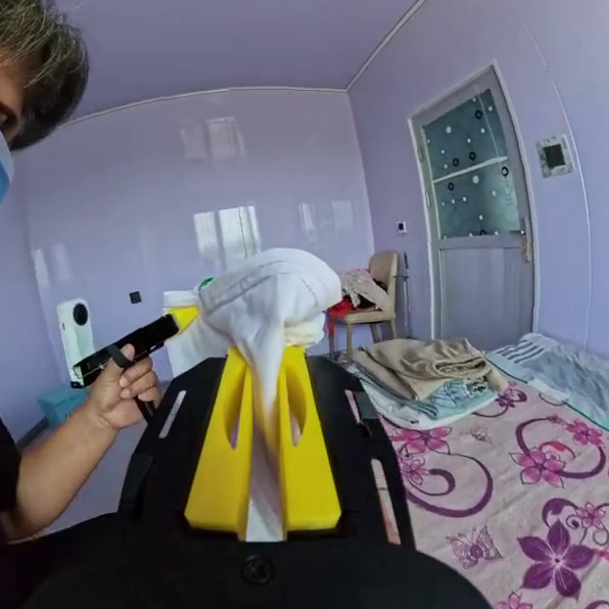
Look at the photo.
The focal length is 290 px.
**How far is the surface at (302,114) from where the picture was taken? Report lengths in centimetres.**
Looks like 241.9 cm.

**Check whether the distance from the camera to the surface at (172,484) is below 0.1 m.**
Yes

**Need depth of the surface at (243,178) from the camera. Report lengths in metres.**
The surface at (243,178) sits about 2.356 m away.

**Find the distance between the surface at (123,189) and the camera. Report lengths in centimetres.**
It's roughly 205.1 cm from the lens.

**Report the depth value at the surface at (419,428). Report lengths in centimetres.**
Roughly 61.7 cm from the viewpoint.

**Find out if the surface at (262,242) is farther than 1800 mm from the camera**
Yes

